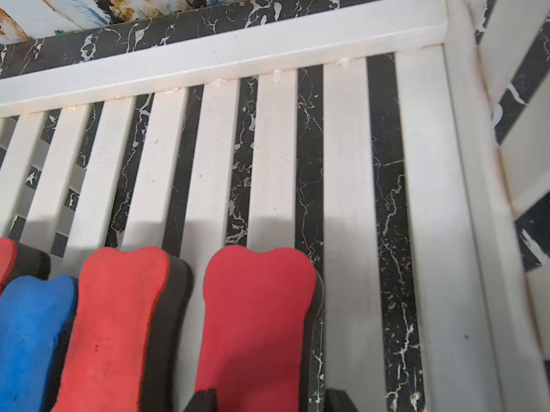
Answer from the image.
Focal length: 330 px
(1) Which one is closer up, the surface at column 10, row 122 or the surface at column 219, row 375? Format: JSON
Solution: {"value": "surface at column 219, row 375"}
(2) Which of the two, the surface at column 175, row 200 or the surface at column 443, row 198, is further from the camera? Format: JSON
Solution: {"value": "surface at column 175, row 200"}
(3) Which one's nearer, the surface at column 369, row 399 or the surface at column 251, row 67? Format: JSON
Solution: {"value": "surface at column 369, row 399"}
